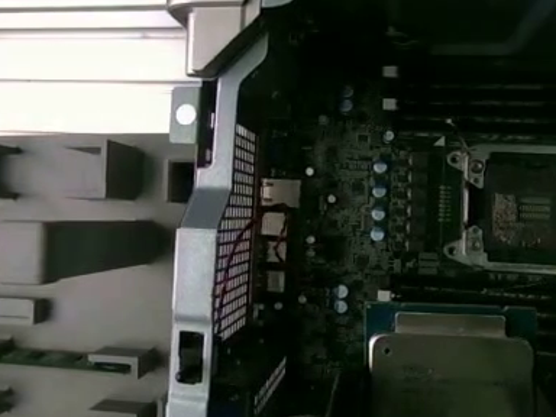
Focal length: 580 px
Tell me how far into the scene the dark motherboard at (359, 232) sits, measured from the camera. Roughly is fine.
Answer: 335 mm.
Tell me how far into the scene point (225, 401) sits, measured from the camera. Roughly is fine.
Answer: 243 mm.
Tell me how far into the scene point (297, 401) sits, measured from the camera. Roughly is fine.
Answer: 329 mm.
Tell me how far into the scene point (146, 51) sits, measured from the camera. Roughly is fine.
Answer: 387 mm.
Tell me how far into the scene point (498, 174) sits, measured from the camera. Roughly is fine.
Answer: 319 mm.
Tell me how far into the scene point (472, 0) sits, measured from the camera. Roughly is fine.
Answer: 235 mm.
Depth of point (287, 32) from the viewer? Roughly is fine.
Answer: 252 mm.
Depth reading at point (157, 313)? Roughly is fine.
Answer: 375 mm.
